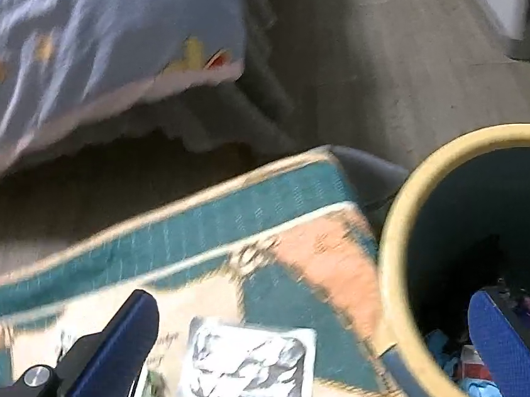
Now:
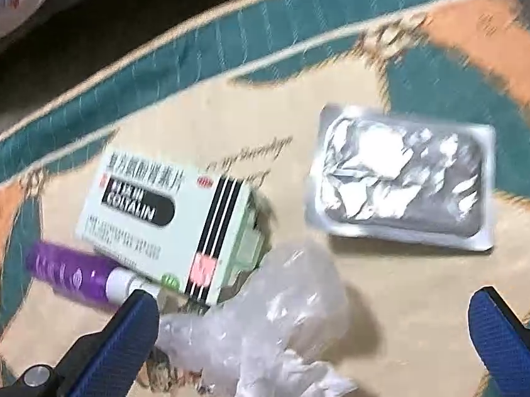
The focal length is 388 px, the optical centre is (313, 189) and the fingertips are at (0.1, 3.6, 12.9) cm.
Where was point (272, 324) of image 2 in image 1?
out of view
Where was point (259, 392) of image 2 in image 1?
out of view
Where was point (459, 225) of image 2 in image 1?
out of view
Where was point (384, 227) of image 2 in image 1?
out of view
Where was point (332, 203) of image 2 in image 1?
[194, 386]
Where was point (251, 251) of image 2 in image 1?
out of view
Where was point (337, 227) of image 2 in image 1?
out of view
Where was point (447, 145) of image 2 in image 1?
[274, 348]
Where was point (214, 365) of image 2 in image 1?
out of view
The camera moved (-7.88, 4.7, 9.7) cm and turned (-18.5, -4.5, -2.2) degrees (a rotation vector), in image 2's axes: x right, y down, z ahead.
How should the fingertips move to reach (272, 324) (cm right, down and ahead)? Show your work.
In image 1: out of view, so can't triangulate
Estimated depth ~ 15.9 cm
Right of the camera ~ -1.7 cm
Down from the camera ~ 5.8 cm
From the fingertips = (right, down, depth) - fingertips = (-1.7, 5.8, 15.9) - (0.1, 3.6, 12.9) = (-1.8, 2.2, 3.0) cm
If I closed now, would that point be between the fingertips? no
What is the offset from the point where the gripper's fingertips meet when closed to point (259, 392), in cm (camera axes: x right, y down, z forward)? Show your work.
In image 1: out of view, so can't triangulate
Estimated depth ~ 15.5 cm
Right of the camera ~ -2.4 cm
Down from the camera ~ 9.1 cm
From the fingertips = (right, down, depth) - fingertips = (-2.4, 9.1, 15.5) - (0.1, 3.6, 12.9) = (-2.5, 5.5, 2.6) cm
If I closed now, would that point be between the fingertips? no
